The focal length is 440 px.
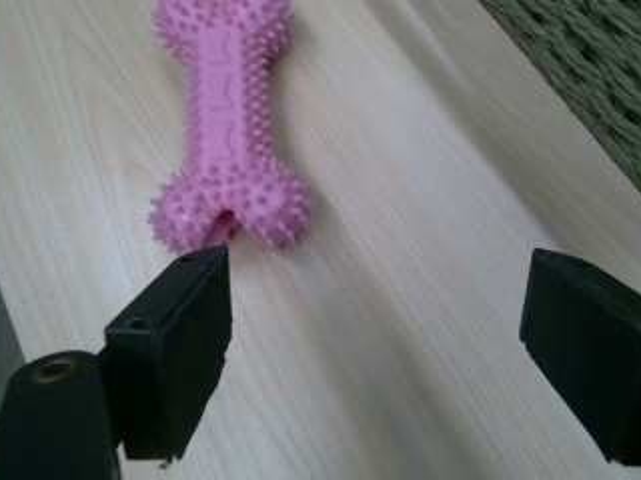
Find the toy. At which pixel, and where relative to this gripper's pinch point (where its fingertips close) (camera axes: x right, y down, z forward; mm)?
(229, 121), offset (-46, -51, 50)

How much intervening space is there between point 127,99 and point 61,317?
0.10 meters

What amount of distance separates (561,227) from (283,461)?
13.7cm

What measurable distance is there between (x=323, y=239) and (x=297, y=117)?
5.7 centimetres

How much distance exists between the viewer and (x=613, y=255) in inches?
6.43

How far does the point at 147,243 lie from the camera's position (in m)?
0.18

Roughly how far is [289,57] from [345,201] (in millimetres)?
75

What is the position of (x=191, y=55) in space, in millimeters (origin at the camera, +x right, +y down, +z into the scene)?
(-51, -73, 173)

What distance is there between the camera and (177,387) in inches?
2.79

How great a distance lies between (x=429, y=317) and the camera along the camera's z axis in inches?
6.43

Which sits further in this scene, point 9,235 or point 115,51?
point 115,51

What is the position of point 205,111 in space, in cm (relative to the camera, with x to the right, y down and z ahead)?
(-4.3, -4.8, 16.4)

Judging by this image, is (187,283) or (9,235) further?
(9,235)

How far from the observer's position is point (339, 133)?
0.612 ft

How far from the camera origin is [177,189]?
6.13 inches

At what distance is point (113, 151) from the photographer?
194 mm

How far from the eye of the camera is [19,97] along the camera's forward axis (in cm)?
20.7
